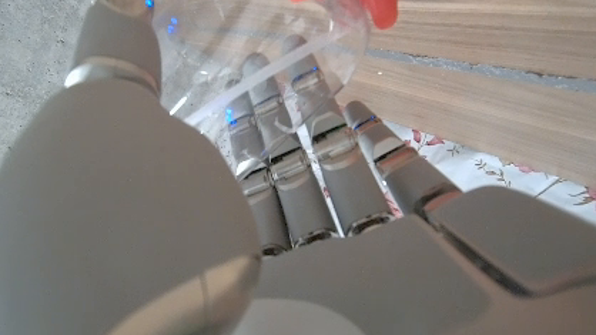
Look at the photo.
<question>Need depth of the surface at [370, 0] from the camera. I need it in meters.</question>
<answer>about 0.135 meters</answer>
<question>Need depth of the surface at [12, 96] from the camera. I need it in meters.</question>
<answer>about 0.560 meters</answer>
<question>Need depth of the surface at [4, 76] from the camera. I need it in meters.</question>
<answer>about 0.541 meters</answer>
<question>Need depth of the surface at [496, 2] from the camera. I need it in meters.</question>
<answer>about 0.188 meters</answer>
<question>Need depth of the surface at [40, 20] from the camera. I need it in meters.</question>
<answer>about 0.554 meters</answer>
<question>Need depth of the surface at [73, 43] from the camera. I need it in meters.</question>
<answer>about 0.606 meters</answer>
